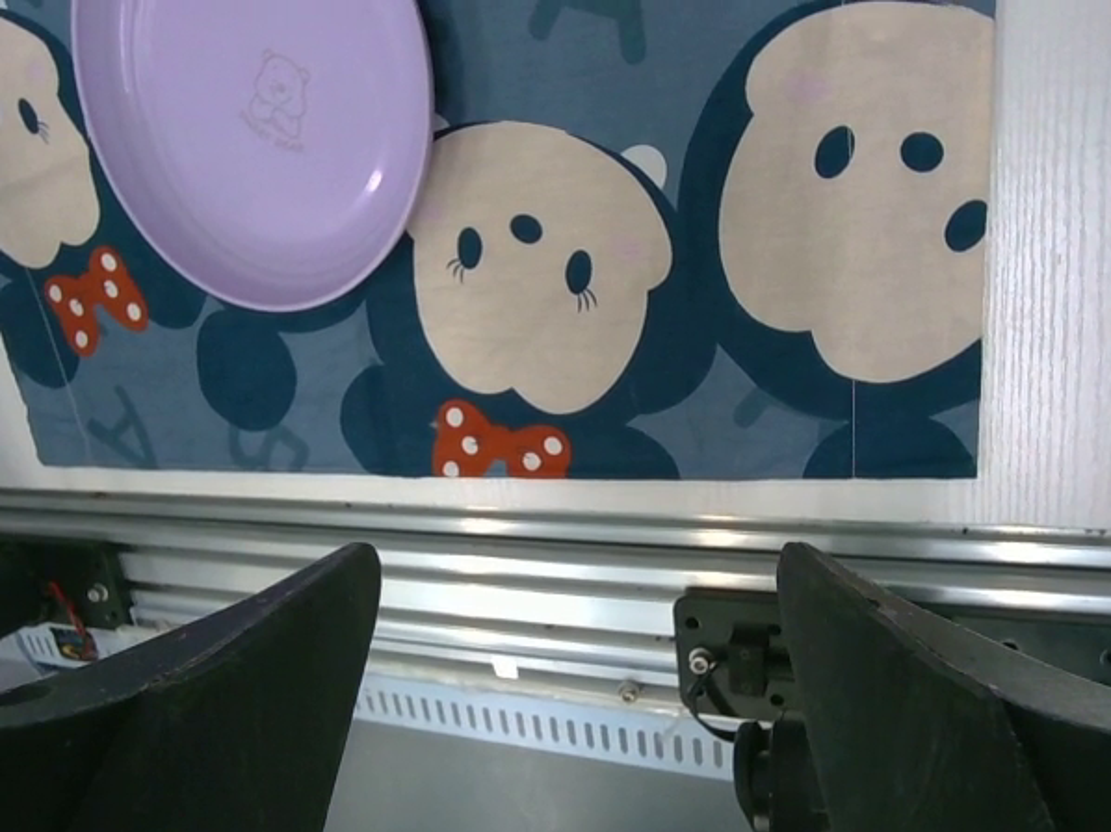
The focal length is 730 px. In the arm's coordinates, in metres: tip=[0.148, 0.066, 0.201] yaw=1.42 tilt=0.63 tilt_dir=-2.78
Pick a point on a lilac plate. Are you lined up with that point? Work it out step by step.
Lilac plate: pixel (262, 129)
Going straight down, the gripper lands at: (728, 365)
Gap right in the image ≈ -0.235 m
Gap up in the image ≈ 0.101 m
Image right, in the arm's axes = (cos(yaw), sin(yaw)) = (cos(1.42), sin(1.42)) = (0.150, 0.989)
Image up, in the arm's axes = (-sin(yaw), cos(yaw)) = (-0.989, 0.150)
Move = gap right * image right + gap up * image up = -0.235 * (0.150, 0.989) + 0.101 * (-0.989, 0.150) = (-0.135, -0.217) m
New position = tip + move = (0.148, 0.066) + (-0.135, -0.217) = (0.013, -0.151) m
Distance to move = sqrt((-0.135)^2 + (-0.217)^2) = 0.256 m
Lined up (within 0.02 m)? 0.256 >= 0.02, so no
